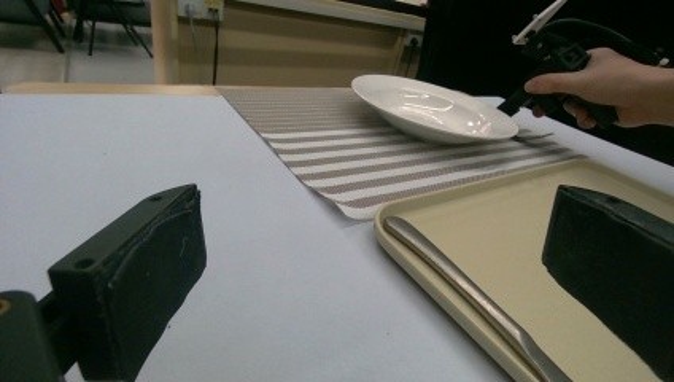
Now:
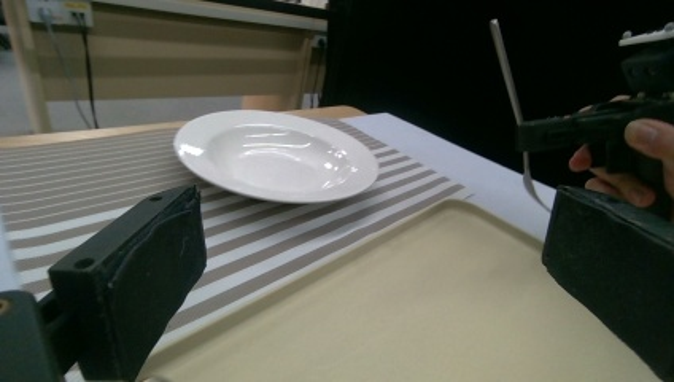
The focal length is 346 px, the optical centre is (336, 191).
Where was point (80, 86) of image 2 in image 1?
[206, 73]
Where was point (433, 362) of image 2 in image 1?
hidden
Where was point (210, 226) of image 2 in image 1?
[389, 150]
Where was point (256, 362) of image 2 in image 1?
[457, 226]
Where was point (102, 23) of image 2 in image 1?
[231, 18]
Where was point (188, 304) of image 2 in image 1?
[395, 189]
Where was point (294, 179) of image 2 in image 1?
hidden
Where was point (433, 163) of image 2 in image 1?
[555, 138]
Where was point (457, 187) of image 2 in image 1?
[581, 156]
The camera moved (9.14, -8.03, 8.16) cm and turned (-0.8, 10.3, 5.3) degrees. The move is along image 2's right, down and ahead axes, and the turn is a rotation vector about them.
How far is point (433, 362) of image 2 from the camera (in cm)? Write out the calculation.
Same point in image 1: hidden, so can't triangulate
Depth by eye ~ 21.9 cm
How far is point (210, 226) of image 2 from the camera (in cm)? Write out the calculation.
Same point in image 1: (389, 150)
Lens distortion: small
Corrected for the turn = (389, 150) rotated by (0.8, -10.3, -5.3) degrees = (322, 144)
Parallax in x = 322 - 210 = 112 px
Pixels from centre = 322 - 336 = -14 px
Depth = (focal length * move right - pixels from centre * move ahead) / parallax = (346 * 9.14 - (-14) * 8.16) / 112 = (3162.44 - (-114.24)) / 112 = 3276.68 / 112 = 29.3 cm
